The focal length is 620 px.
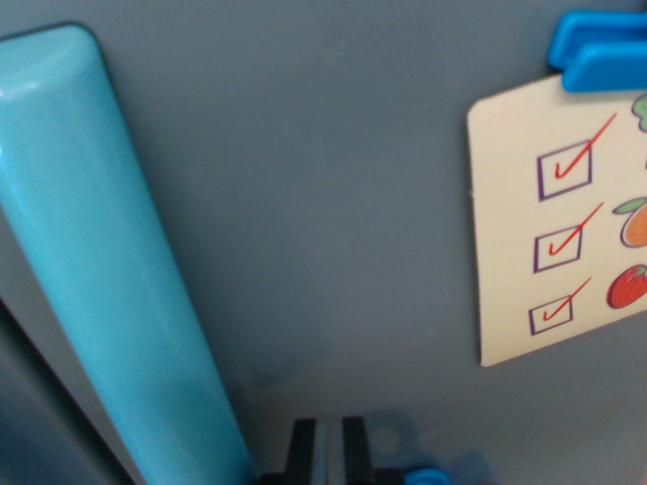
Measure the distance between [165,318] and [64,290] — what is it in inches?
1.33

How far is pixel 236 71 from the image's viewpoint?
194mm

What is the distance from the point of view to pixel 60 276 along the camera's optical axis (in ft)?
0.62

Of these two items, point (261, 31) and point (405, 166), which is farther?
point (405, 166)

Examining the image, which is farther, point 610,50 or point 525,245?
point 525,245

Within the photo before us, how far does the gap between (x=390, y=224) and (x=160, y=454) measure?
0.12 m

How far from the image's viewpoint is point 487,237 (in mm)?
260

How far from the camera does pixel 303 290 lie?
25.9 cm

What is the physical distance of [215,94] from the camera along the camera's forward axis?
0.647 feet

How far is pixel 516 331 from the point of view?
1.011 feet

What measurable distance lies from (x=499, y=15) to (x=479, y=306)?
0.447 feet

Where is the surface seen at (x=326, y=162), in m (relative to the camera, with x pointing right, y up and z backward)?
(-0.001, 0.031, -0.222)

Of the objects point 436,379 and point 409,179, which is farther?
point 436,379

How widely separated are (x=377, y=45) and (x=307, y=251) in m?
0.08

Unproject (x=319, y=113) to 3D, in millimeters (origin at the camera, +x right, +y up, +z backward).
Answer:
(-3, 46, -210)

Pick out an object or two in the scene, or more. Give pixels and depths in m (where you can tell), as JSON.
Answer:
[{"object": "grey fridge door", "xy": [324, 202], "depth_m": 0.233}, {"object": "checklist card", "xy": [561, 217], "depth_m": 0.263}, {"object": "blue handle", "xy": [111, 293]}]

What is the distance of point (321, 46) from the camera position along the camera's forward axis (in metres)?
0.20

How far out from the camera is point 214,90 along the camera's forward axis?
0.644ft
